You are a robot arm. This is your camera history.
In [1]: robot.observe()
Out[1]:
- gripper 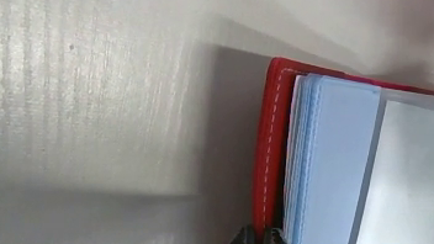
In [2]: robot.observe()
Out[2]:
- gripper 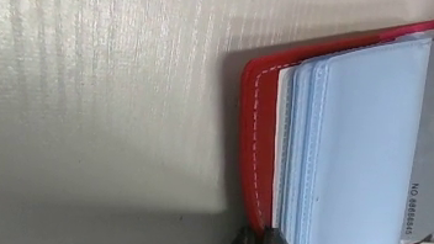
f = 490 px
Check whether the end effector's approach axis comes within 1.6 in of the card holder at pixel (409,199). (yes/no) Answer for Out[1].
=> No
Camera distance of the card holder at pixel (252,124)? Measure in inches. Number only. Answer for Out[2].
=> 5.0
